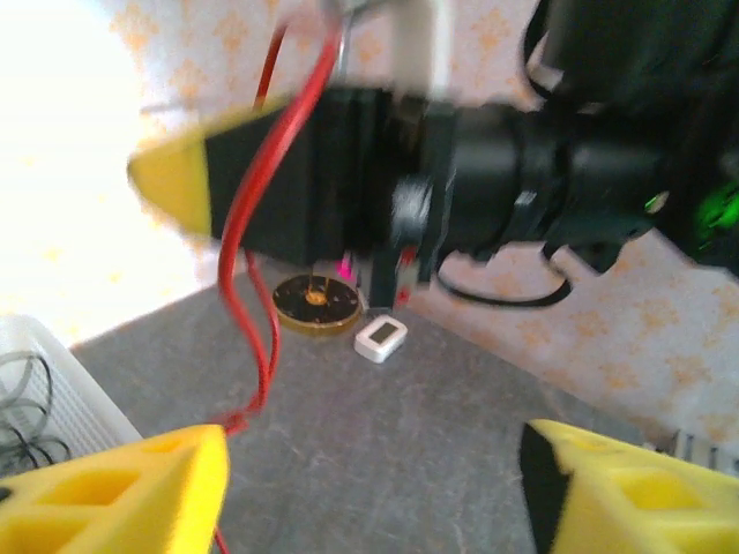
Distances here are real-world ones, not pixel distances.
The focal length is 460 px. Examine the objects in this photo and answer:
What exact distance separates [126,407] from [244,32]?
544mm

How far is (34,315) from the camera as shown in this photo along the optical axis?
1.765ft

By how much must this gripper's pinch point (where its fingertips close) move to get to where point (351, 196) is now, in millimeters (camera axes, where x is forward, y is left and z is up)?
(61, 5, 62)

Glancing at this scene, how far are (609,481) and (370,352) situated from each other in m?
0.64

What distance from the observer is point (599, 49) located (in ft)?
0.49

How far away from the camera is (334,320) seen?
74.7cm

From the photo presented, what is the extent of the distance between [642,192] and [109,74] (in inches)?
23.24

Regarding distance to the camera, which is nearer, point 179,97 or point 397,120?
point 397,120

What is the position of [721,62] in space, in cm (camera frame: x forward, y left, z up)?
(15.5, -12.2, 7.4)

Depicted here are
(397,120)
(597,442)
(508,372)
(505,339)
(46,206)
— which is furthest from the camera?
(505,339)

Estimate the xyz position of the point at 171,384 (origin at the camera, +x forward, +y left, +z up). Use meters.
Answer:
(0.611, 0.260, -0.144)

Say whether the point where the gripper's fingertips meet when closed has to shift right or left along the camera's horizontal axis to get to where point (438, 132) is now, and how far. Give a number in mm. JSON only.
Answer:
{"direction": "right", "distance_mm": 19}

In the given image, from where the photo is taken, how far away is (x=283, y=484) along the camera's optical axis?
51.5cm

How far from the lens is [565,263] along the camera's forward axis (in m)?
0.70

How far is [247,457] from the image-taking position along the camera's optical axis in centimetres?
53.6

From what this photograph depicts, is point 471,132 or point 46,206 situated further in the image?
point 46,206

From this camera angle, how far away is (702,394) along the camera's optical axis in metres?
0.64

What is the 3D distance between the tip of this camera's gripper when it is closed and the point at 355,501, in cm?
47.0

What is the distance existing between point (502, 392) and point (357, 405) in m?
0.23

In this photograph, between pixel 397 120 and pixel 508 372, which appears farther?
pixel 508 372

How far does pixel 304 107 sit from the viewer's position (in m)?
0.13

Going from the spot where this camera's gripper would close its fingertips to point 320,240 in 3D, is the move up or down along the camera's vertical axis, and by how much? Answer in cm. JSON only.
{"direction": "up", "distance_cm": 4.8}

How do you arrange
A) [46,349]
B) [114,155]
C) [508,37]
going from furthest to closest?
[508,37] → [114,155] → [46,349]

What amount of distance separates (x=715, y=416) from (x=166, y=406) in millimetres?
757

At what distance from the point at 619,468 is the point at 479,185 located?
109mm

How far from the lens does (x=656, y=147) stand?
6.77 inches

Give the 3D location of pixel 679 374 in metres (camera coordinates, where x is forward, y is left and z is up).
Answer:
(0.650, -0.457, -0.140)
